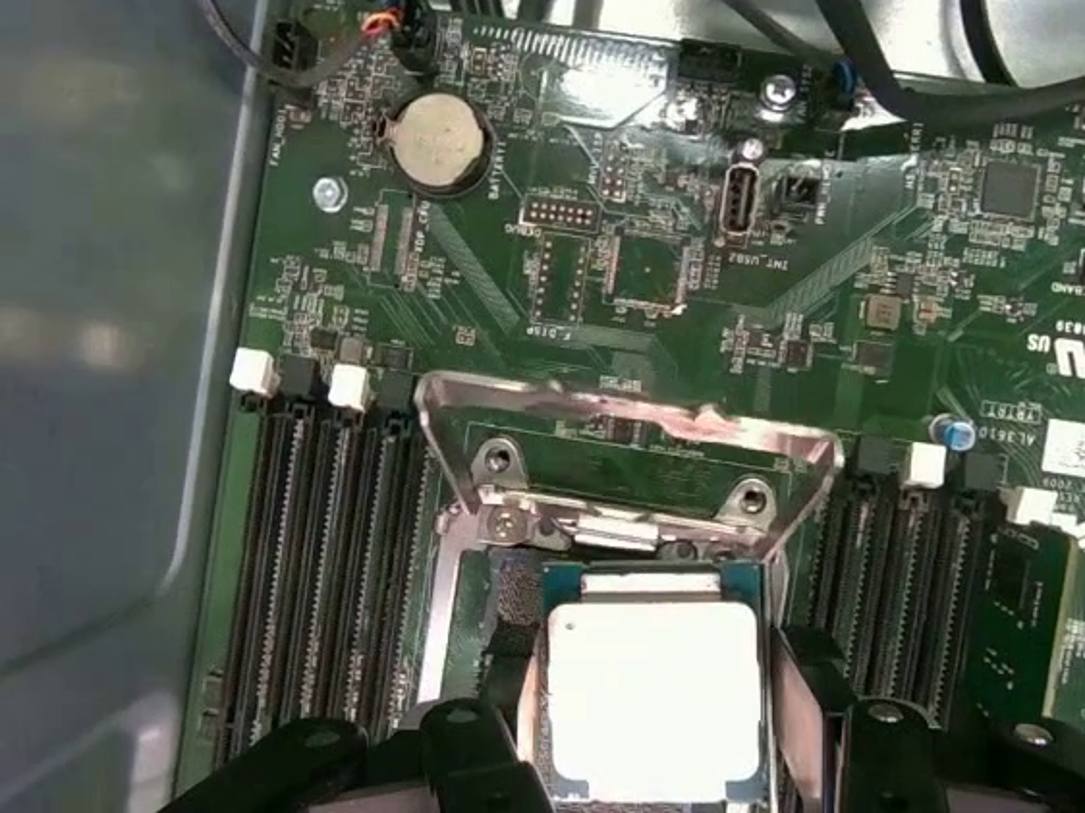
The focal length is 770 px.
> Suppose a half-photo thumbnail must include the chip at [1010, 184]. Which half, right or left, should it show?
Right.
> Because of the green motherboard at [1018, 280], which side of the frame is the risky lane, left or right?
Right.
